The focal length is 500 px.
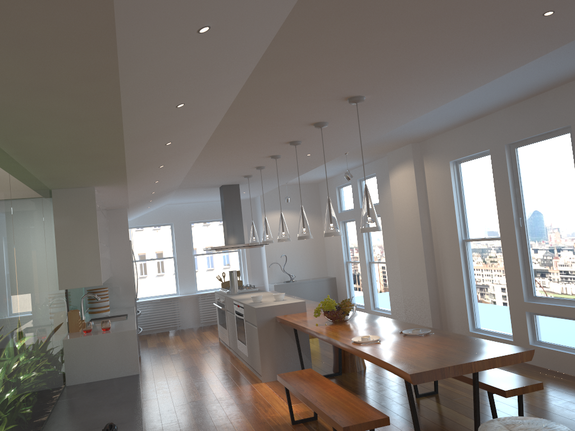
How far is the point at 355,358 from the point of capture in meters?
5.61

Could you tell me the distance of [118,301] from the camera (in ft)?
23.9

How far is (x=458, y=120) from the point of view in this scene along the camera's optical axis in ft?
18.6

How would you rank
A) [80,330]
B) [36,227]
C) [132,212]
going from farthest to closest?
[132,212] > [80,330] > [36,227]

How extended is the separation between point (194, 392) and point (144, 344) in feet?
12.0

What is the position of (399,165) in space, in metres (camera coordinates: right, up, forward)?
(1.61, 0.72, 7.17)

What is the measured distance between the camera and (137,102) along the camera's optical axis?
8.24 feet

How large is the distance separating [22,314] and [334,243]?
23.9ft

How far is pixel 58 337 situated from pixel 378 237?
5372mm

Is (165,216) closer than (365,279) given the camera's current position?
No

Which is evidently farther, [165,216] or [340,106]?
[165,216]

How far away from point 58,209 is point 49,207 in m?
0.17

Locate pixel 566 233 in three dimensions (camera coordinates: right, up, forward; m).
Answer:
(2.66, -0.17, 4.76)

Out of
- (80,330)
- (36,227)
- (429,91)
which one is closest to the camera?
(429,91)

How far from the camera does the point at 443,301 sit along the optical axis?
21.7ft

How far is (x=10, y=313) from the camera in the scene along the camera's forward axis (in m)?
2.93

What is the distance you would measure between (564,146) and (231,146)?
3183 mm

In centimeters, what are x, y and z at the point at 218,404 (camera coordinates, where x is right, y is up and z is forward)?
(-68, -187, 492)

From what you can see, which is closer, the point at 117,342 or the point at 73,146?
the point at 73,146

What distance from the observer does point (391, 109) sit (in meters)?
4.10

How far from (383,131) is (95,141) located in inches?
112

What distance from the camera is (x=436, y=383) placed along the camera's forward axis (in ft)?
15.0

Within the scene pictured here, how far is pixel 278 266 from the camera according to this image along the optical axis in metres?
10.2
